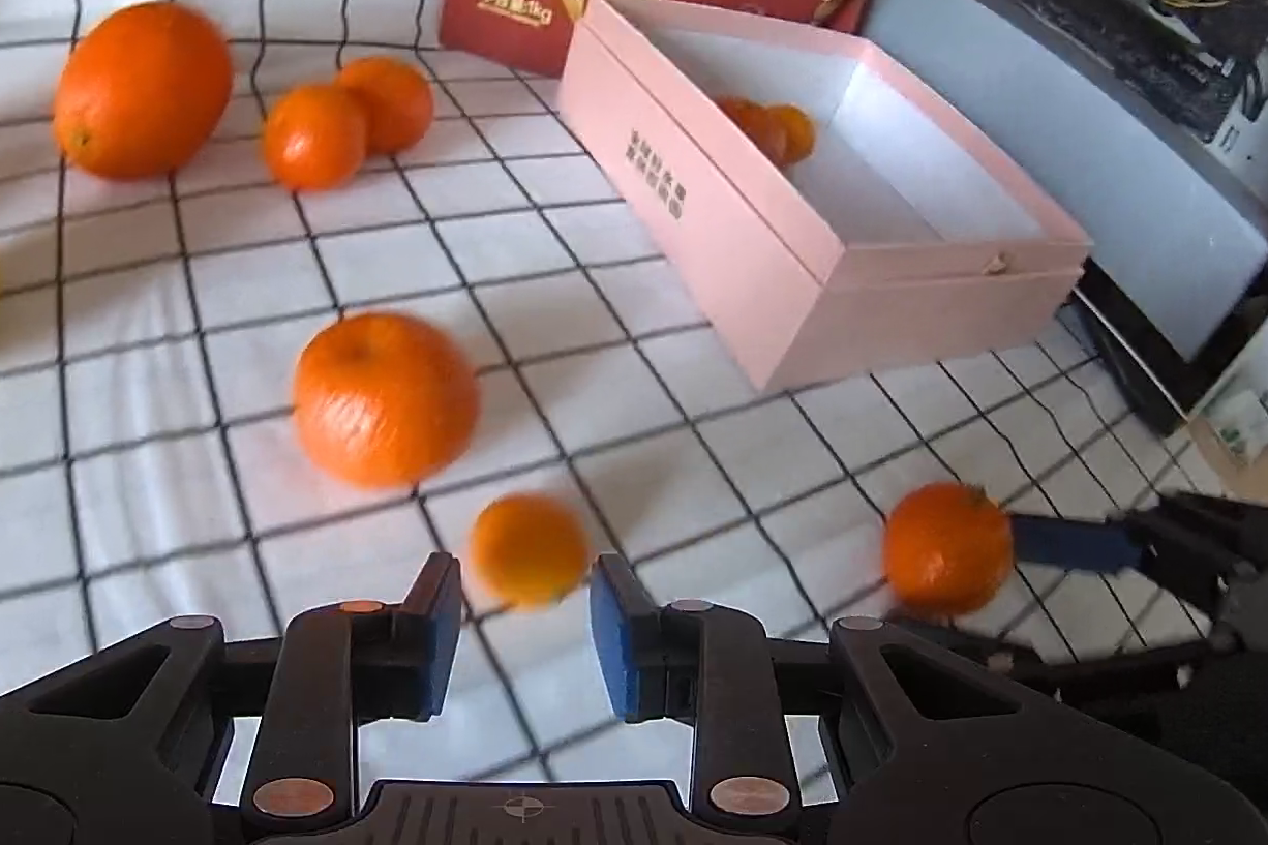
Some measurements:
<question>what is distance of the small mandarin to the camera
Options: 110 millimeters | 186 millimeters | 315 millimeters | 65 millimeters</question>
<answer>186 millimeters</answer>
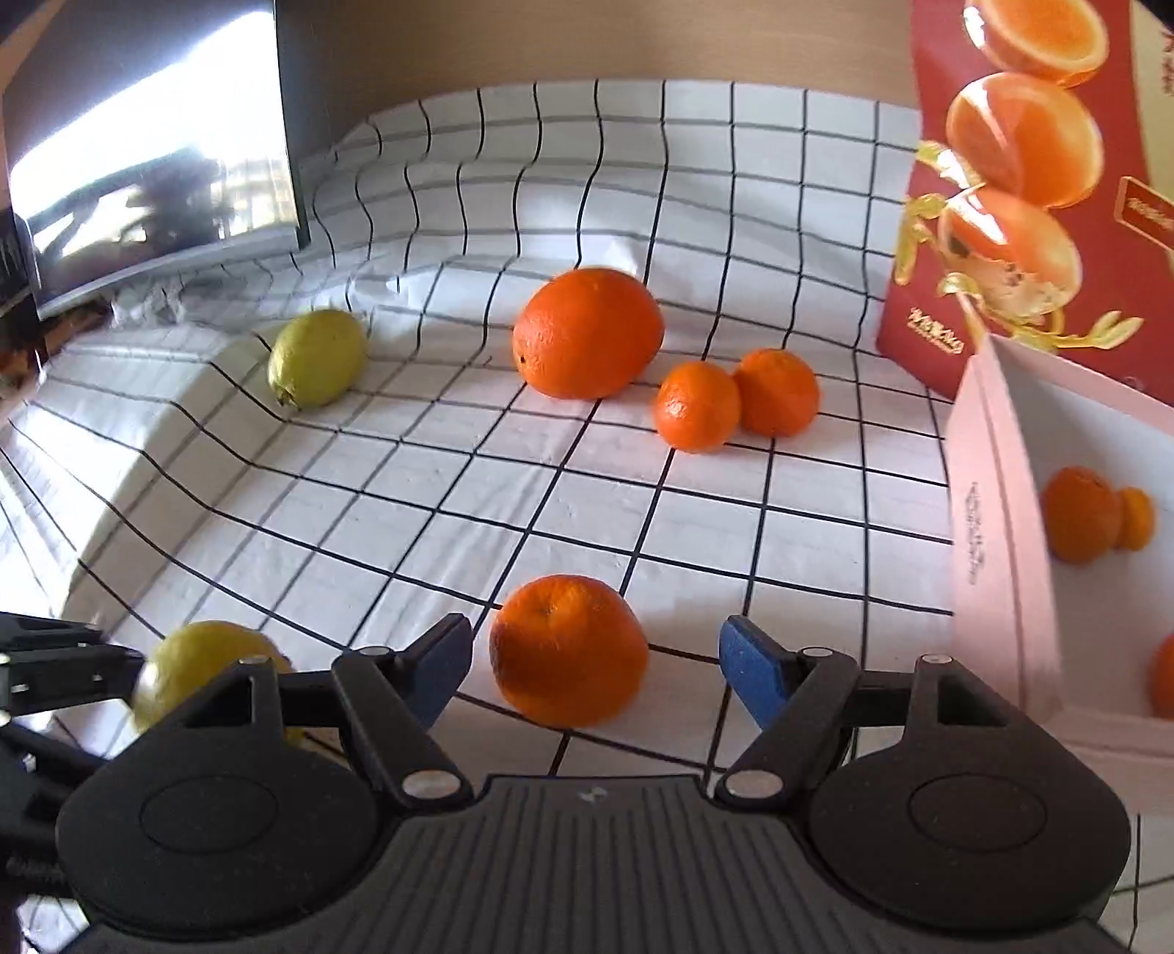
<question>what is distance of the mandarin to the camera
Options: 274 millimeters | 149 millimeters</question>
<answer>149 millimeters</answer>
